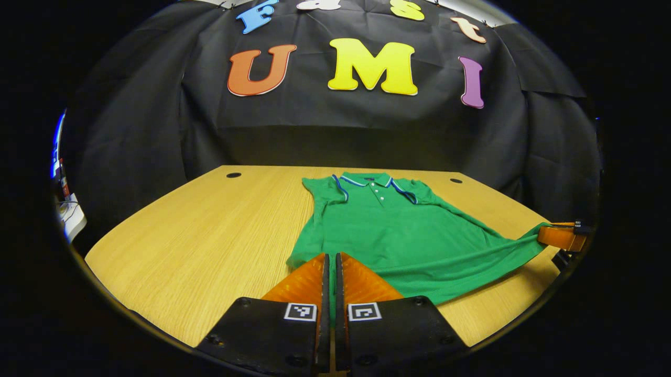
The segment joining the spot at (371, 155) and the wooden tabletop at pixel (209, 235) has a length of five hundred fifty-two millimetres.
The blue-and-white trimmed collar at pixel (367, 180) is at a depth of four hundred thirty-nine millimetres.
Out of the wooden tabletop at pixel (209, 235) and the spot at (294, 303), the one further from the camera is the wooden tabletop at pixel (209, 235).
